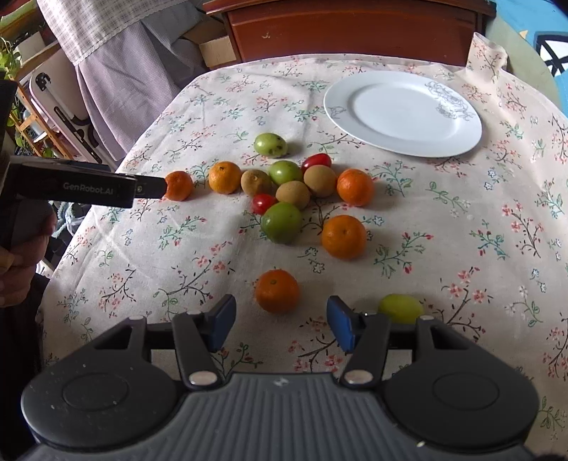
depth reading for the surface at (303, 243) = 210 mm
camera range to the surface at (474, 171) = 209 mm
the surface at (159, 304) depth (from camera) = 206 mm
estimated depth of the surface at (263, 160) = 281 mm
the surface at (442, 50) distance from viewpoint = 298 mm
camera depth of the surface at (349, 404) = 47 mm
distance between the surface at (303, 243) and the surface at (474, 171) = 194 mm
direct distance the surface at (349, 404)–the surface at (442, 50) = 508 mm
